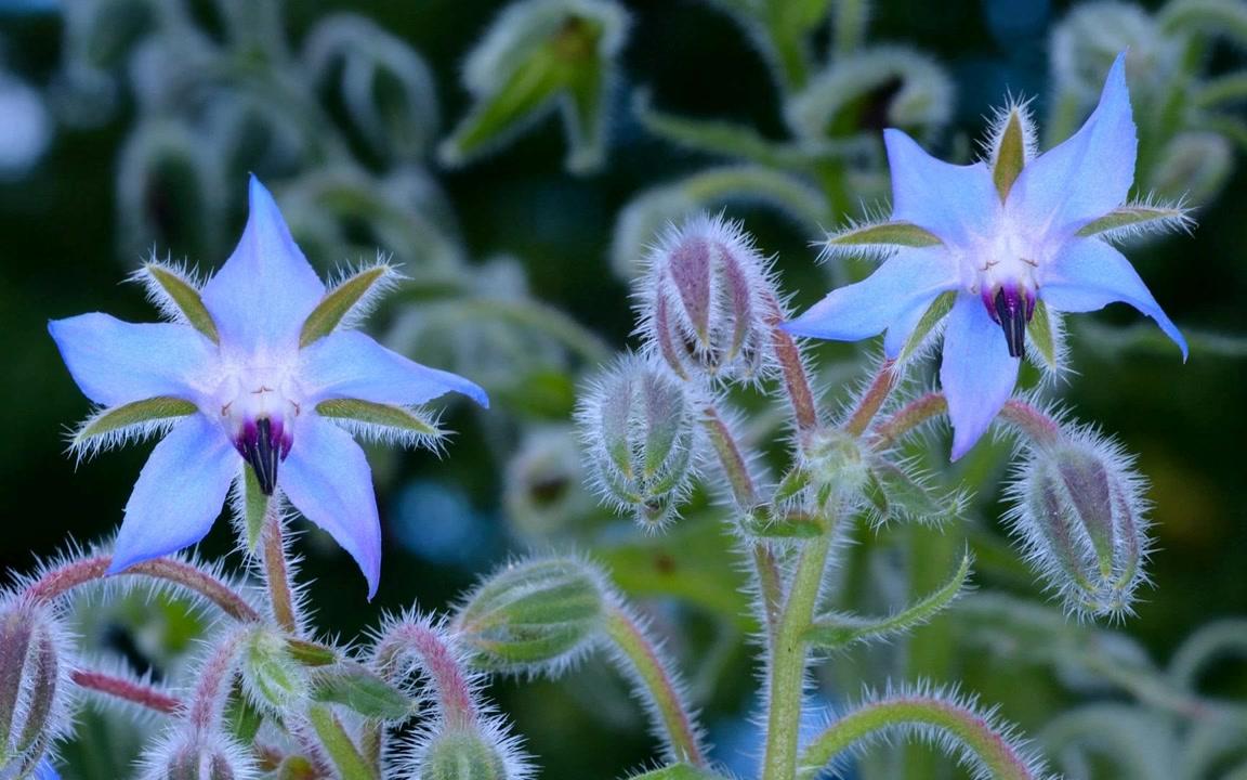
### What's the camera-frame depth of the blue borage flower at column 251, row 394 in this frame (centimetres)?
It's 15.8 centimetres away.

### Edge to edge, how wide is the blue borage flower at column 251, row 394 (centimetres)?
2.3 centimetres wide.

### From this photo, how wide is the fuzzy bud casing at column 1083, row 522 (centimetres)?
I'd put it at 0.8 centimetres.

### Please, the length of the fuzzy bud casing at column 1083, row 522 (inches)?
I'd guess 0.4 inches.

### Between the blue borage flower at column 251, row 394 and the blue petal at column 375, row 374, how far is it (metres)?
approx 0.007 metres

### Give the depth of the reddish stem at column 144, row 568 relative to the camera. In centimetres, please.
Looks like 16.1 centimetres.

